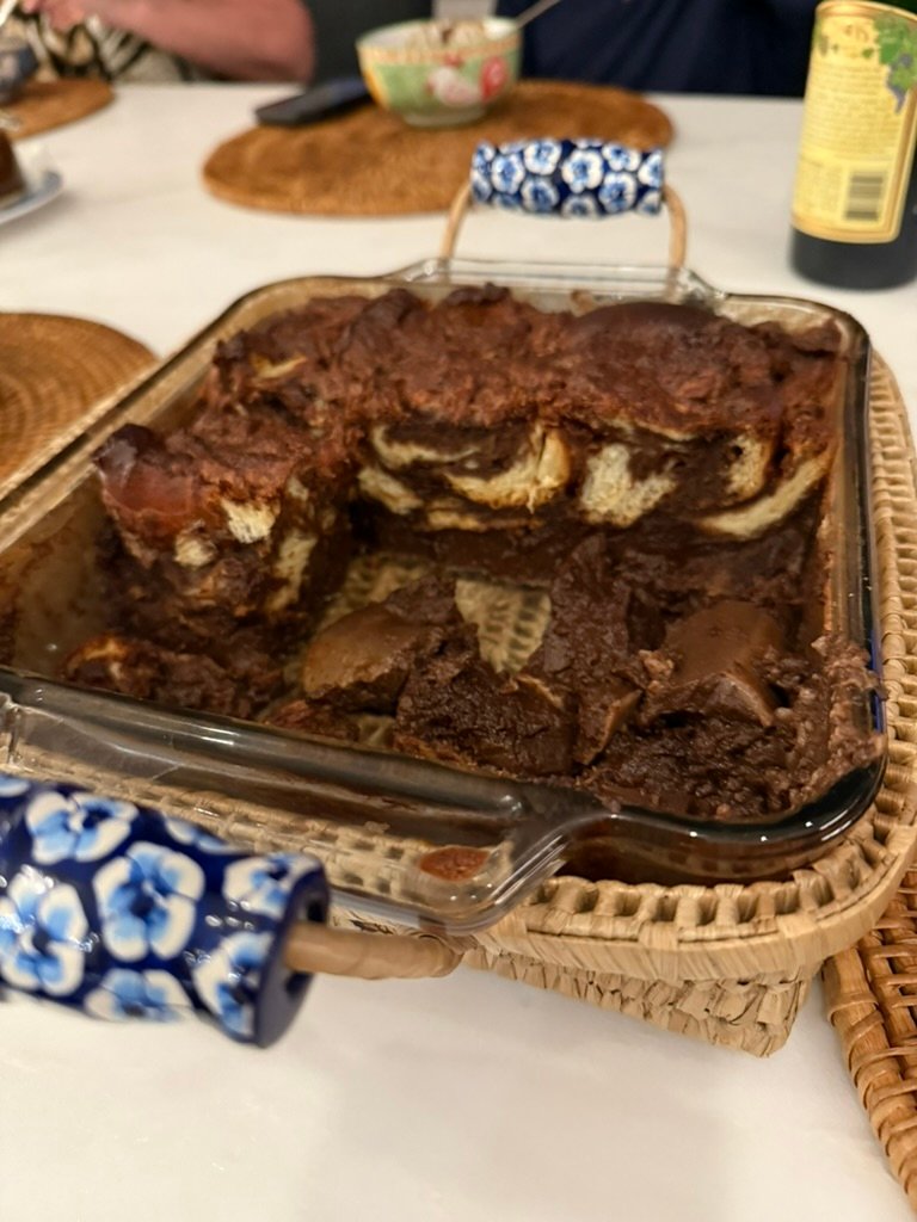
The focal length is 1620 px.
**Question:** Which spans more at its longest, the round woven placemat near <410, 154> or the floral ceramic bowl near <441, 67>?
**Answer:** round woven placemat

